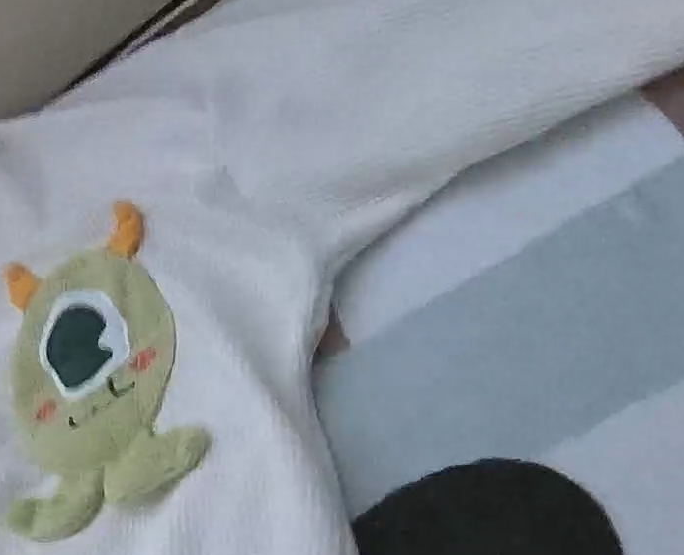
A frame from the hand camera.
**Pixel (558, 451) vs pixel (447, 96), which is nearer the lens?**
Pixel (558, 451).

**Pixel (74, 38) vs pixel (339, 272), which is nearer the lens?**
Pixel (339, 272).

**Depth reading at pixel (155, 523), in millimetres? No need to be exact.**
229 mm.

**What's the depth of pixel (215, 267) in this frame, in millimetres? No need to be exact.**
263 mm.

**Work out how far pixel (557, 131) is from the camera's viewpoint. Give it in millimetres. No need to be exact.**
237 mm.

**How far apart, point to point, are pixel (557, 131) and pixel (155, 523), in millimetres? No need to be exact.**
185 mm.

